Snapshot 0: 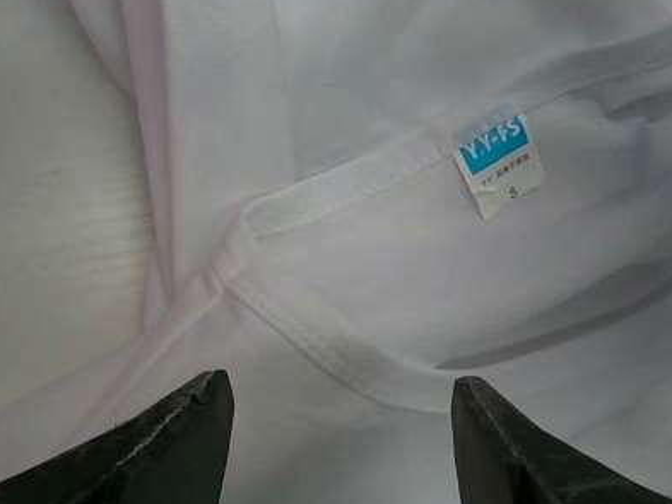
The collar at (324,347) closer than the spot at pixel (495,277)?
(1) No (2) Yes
2
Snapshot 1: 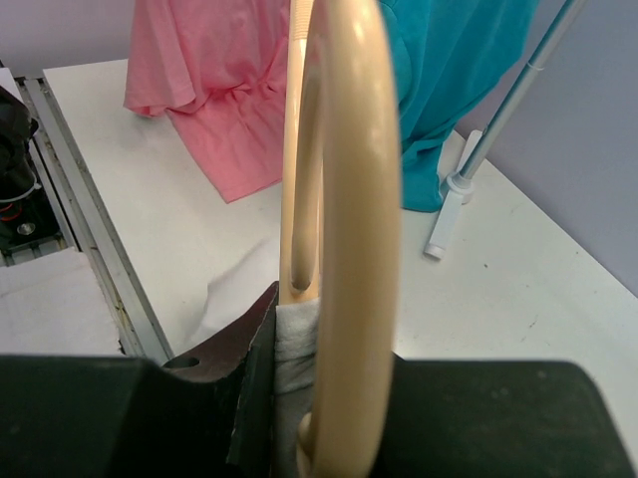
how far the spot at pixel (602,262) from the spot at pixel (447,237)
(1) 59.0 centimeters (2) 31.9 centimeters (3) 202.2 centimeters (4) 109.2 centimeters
2
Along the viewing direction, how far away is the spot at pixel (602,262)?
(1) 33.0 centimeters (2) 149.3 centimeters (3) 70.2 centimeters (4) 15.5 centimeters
3
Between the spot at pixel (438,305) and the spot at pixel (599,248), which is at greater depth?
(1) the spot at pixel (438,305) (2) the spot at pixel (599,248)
2
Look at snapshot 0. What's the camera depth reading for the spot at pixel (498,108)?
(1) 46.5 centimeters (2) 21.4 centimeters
2
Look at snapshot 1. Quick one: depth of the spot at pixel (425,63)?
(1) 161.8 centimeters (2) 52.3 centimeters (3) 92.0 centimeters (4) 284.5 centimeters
2
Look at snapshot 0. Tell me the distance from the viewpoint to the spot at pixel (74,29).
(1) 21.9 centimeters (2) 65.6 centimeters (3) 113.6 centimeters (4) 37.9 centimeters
1
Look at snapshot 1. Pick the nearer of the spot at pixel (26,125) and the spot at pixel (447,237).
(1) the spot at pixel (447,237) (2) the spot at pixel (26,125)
2
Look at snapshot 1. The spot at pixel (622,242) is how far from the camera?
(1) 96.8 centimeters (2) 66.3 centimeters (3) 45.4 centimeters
2
